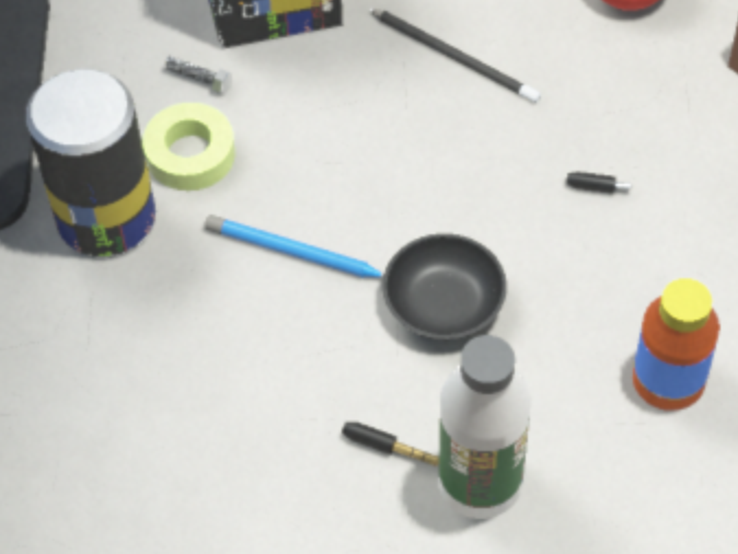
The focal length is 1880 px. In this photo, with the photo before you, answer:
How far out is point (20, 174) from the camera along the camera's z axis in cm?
127.1

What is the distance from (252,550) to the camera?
44.51 inches

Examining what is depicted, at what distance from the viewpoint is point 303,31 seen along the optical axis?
1342 millimetres

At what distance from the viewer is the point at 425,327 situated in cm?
120.5
